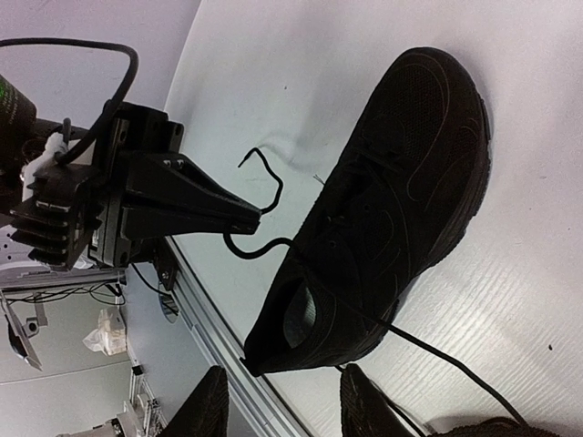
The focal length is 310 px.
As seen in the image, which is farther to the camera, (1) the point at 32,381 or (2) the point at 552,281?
(1) the point at 32,381

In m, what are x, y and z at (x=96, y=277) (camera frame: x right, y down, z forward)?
(-0.516, 0.159, 0.745)

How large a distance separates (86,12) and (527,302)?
0.717 meters

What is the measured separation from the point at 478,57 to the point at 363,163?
0.137 metres

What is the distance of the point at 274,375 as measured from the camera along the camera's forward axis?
1.237ft

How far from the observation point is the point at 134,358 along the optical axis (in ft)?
2.709

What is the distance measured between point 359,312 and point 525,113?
0.185 metres

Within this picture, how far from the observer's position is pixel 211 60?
0.458 meters

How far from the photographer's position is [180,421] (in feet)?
0.209

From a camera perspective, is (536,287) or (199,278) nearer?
(536,287)

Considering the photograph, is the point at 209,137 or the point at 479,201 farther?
the point at 209,137

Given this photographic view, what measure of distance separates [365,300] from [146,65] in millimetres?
592

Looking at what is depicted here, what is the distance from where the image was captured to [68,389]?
4.577 feet

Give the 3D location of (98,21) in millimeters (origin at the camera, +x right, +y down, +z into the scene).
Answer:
(-338, -359, 422)

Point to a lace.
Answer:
[247, 254]

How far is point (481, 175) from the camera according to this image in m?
0.186

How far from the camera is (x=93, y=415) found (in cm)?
160.6

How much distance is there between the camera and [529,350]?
171 millimetres
